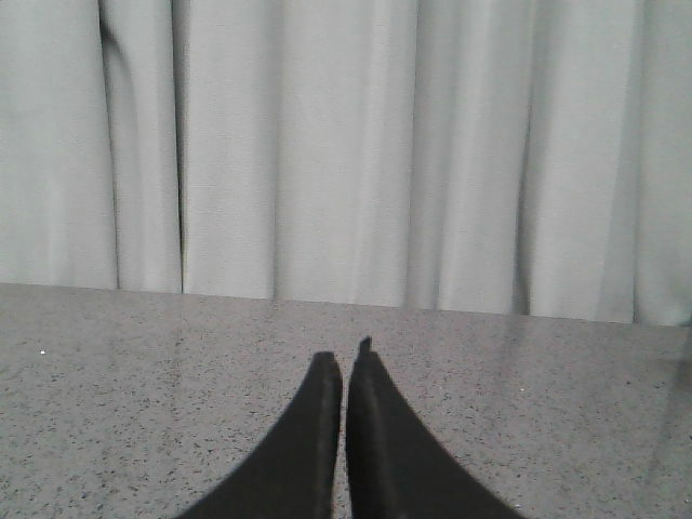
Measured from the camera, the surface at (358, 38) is 58.9 cm away.
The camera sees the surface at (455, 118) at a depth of 61.0 cm.
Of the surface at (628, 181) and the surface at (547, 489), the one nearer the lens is the surface at (547, 489).
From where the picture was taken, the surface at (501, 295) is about 65.0 cm away.
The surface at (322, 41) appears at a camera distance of 59.8 cm.
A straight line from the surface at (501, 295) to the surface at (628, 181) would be 19.4 cm long.
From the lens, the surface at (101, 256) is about 61.7 cm away.
